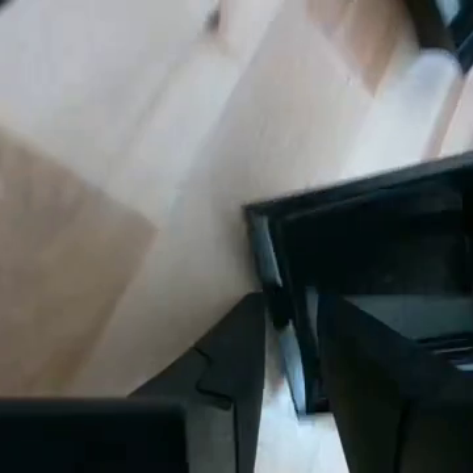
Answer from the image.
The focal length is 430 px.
In the wrist camera view, aligning the jaws with the small square glossy black plate at (396, 250) takes a move of 3 cm right and 1 cm up.
In camera coordinates, the small square glossy black plate at (396, 250) has a depth of 12 cm.
